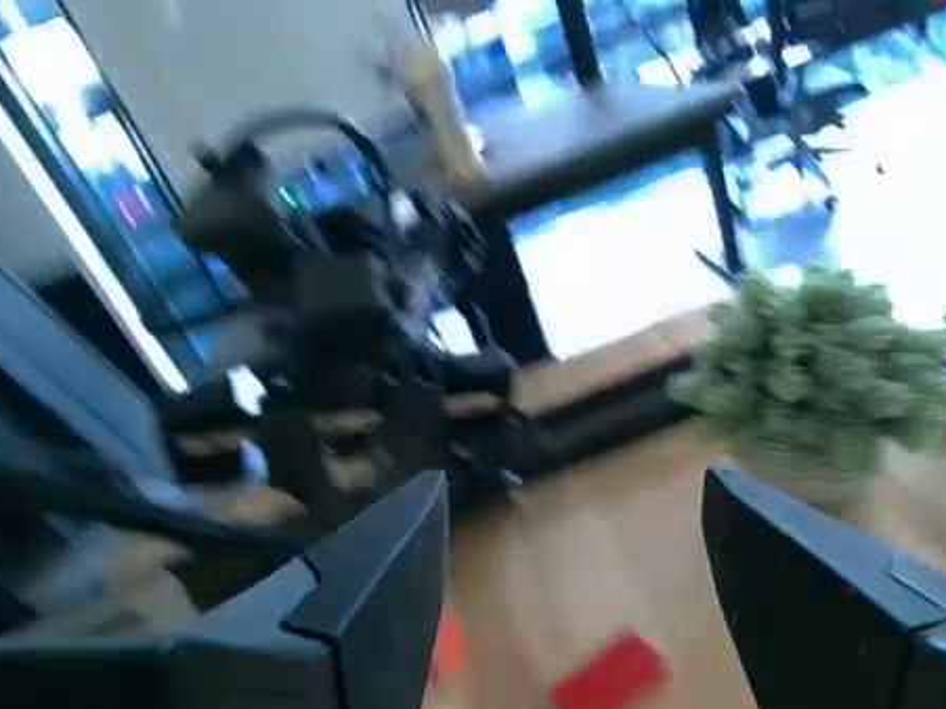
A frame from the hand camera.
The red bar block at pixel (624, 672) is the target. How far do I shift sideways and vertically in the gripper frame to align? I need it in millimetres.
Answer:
right by 46 and down by 218
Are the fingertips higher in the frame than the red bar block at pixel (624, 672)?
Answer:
yes
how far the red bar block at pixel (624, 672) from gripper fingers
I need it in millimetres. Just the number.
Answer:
292
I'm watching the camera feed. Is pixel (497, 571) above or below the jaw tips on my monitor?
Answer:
below
